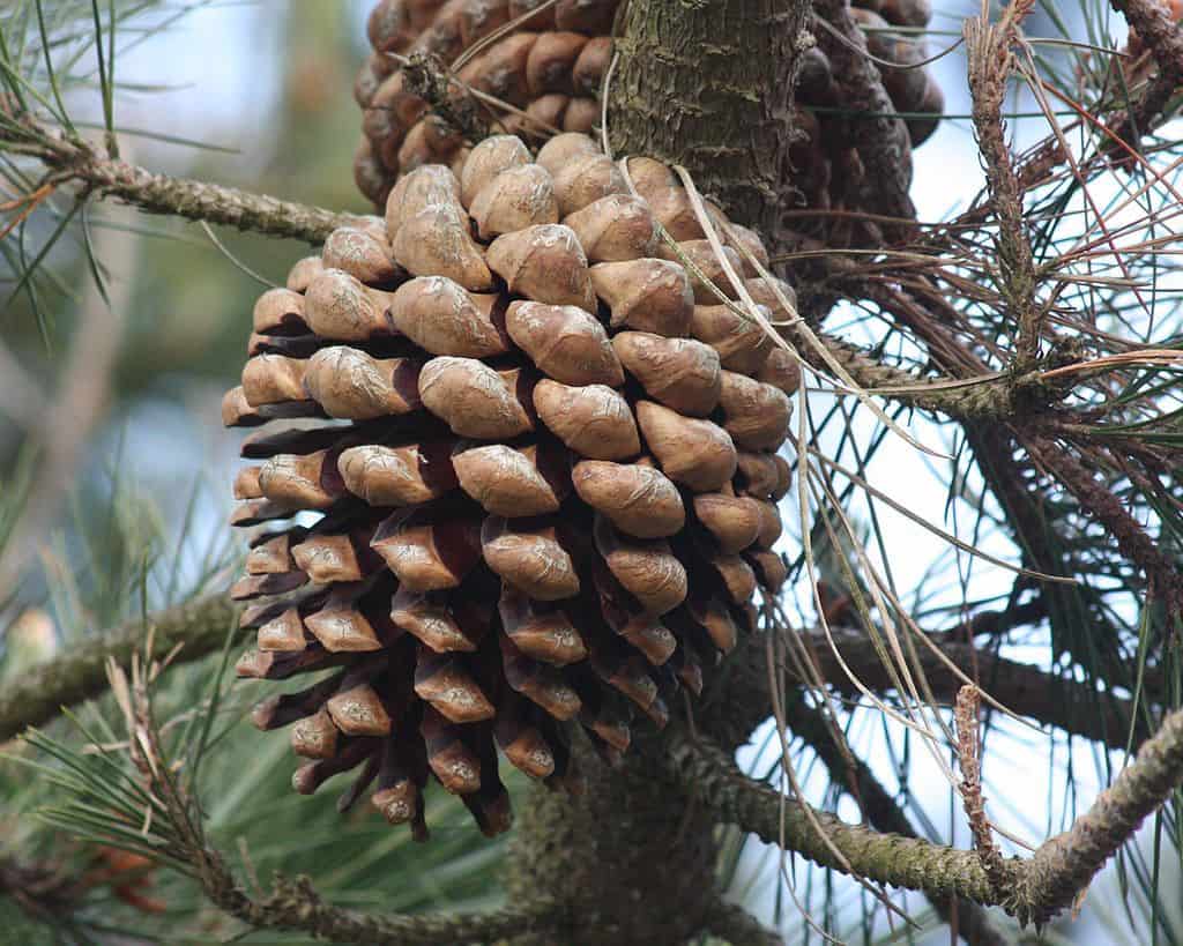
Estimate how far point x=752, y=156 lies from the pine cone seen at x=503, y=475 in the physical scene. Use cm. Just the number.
9.7
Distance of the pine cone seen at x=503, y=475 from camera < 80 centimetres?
yes
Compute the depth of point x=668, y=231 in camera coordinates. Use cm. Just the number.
38.5
